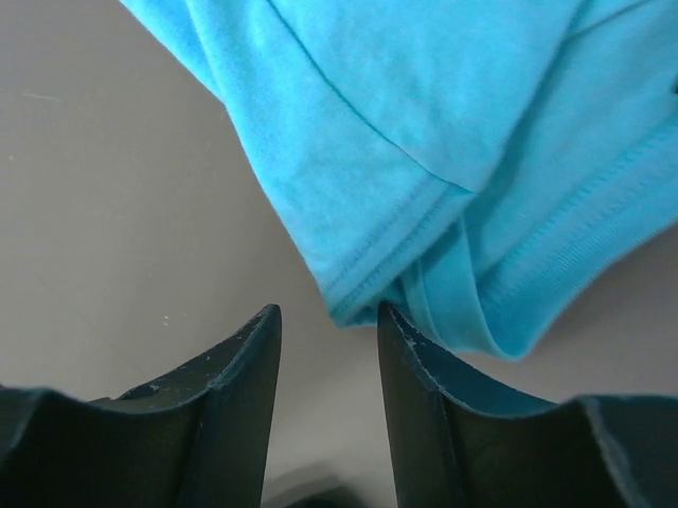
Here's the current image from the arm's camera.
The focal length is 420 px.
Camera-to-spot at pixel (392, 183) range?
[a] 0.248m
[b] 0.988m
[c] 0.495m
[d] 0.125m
[d]
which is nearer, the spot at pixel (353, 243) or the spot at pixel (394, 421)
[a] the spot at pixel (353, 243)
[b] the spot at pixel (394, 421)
[b]
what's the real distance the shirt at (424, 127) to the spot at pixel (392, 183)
0.018m
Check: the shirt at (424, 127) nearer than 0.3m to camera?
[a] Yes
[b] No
[a]
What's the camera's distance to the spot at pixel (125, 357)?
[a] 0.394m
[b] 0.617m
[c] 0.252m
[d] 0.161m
[c]
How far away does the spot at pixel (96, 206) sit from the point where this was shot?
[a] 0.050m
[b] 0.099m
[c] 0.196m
[c]
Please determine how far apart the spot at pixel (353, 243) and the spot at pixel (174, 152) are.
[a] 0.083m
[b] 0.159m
[a]
